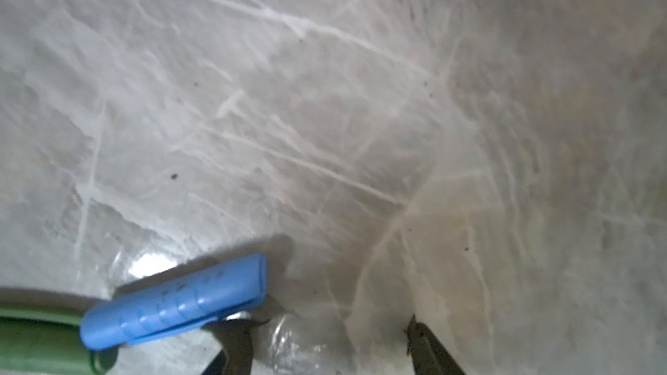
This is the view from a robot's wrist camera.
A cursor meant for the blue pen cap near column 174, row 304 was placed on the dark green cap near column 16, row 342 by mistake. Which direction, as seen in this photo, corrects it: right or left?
right
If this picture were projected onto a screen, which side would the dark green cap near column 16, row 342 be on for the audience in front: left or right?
left
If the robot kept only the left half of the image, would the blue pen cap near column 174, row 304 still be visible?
yes
